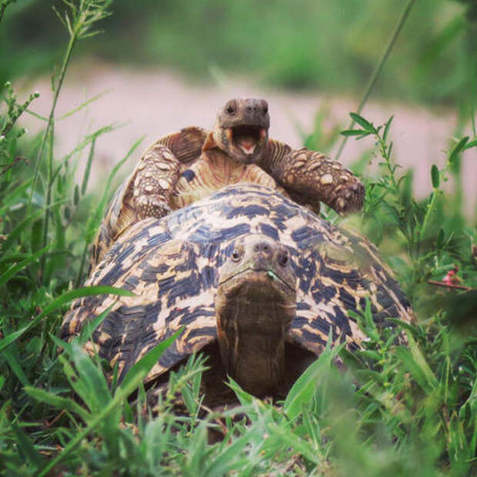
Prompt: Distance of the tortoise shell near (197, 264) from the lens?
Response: ~0.962 m

